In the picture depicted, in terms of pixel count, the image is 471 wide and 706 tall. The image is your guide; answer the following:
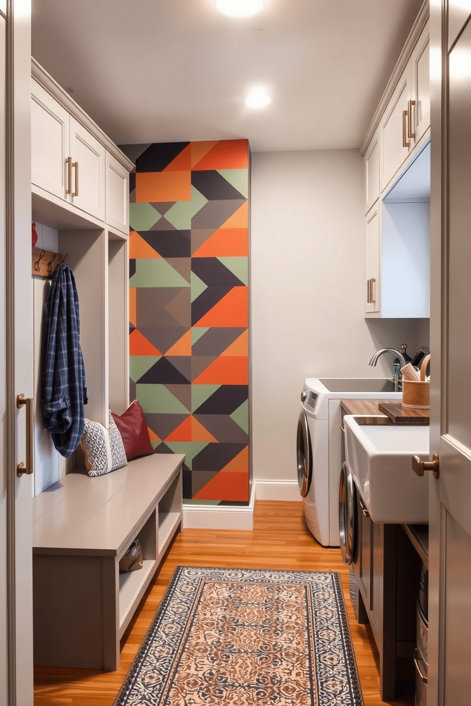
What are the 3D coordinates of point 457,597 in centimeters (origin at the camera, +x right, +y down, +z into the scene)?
(44, 48, 107)

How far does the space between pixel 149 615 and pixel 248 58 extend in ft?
8.44

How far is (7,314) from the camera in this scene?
1.31 meters

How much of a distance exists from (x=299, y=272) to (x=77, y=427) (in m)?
1.97

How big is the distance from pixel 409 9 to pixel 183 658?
2667 mm

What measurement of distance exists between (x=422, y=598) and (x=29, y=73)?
184 cm

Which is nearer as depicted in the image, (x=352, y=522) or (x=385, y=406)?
(x=352, y=522)

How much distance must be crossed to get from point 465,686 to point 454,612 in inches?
5.3

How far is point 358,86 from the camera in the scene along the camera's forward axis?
2.81 m

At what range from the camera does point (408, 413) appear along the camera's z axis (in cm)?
239

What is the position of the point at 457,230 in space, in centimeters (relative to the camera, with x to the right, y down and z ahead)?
(44, -24, 107)

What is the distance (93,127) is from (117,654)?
243 cm

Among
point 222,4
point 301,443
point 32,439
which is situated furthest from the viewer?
point 301,443

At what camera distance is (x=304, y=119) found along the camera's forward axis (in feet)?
10.7

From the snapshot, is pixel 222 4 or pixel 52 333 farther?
pixel 52 333

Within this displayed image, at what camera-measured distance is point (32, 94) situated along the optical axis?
2.18 metres

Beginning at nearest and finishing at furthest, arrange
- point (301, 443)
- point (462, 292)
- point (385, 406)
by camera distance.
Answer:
point (462, 292) < point (385, 406) < point (301, 443)

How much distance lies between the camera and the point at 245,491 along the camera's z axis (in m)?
3.53

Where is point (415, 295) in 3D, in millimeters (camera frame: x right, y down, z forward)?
(1059, -340, 3207)

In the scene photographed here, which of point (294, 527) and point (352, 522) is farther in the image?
point (294, 527)

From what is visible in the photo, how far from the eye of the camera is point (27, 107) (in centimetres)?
140

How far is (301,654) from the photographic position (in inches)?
83.8

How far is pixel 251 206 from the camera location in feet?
12.9
